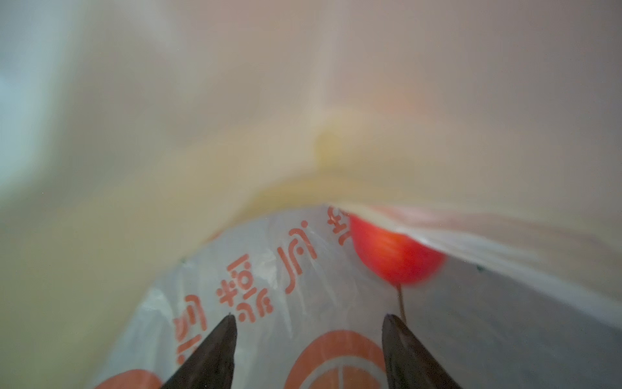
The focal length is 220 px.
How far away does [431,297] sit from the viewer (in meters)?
0.134

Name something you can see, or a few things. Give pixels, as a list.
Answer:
- round red toy fruit (397, 256)

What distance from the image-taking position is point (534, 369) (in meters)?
0.099

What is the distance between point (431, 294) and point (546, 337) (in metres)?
0.048

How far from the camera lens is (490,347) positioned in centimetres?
11.0

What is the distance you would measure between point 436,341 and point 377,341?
0.033m

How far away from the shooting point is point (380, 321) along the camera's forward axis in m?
0.141

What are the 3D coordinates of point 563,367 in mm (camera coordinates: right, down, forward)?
(111, 68, 94)

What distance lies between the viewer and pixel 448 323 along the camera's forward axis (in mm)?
124

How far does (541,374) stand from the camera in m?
0.097

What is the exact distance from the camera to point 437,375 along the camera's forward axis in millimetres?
63

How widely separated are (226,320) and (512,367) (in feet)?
0.437

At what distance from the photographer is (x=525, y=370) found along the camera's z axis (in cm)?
10.0

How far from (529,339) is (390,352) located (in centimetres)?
7.6

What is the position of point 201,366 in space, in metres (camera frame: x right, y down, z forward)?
(-0.032, 0.047, 0.066)
